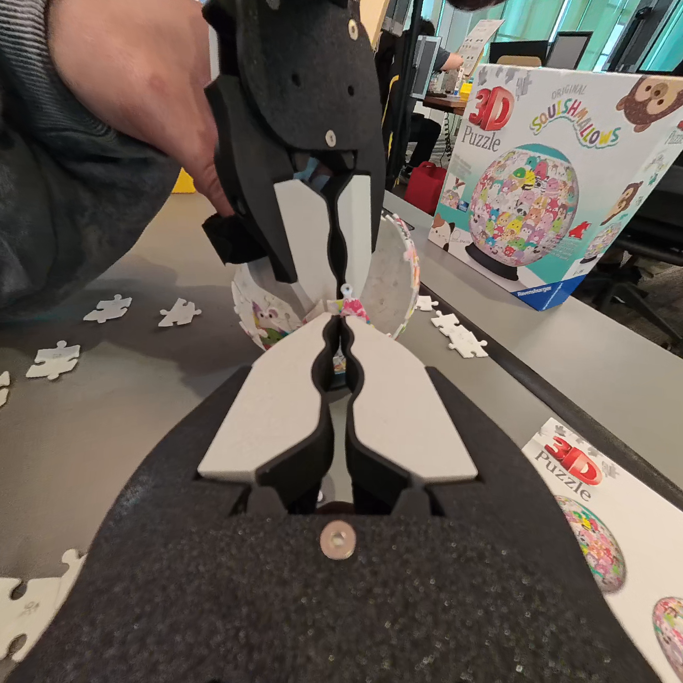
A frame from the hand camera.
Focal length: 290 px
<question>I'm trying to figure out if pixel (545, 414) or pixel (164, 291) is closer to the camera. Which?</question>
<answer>pixel (545, 414)</answer>
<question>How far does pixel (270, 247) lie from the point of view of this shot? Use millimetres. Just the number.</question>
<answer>119</answer>
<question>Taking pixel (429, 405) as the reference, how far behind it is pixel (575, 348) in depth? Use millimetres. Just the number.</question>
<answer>199</answer>
